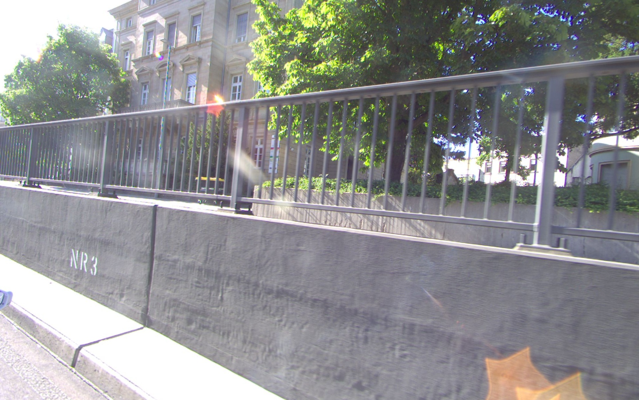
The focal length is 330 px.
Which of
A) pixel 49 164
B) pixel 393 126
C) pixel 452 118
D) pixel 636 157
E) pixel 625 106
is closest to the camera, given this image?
pixel 625 106

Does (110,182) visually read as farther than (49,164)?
No

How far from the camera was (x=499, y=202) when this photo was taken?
699 centimetres

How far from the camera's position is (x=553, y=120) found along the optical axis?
182cm

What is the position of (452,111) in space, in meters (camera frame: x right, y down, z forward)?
(0.83, -0.59, 2.08)

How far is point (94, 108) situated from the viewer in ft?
81.4

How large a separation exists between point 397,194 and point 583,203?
6427 millimetres

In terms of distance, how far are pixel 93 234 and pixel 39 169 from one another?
107 inches

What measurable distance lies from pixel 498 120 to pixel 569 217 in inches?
219

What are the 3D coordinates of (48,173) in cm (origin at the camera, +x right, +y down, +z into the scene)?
(-427, -54, 515)

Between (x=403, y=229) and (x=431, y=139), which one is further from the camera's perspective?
(x=403, y=229)

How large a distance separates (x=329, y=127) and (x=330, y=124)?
3cm

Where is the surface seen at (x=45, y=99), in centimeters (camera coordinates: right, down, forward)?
(-1880, -718, 2244)

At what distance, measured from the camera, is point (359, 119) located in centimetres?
242

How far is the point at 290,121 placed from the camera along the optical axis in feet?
8.94

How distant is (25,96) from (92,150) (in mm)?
25779

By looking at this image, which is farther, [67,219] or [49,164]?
[49,164]

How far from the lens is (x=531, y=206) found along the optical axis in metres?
6.50

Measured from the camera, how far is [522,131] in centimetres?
188

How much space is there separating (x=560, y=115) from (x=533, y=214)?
18.1ft

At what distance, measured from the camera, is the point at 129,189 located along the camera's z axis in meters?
3.89

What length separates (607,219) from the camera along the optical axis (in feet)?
19.3

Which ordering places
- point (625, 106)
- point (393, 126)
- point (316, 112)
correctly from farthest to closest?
1. point (316, 112)
2. point (393, 126)
3. point (625, 106)
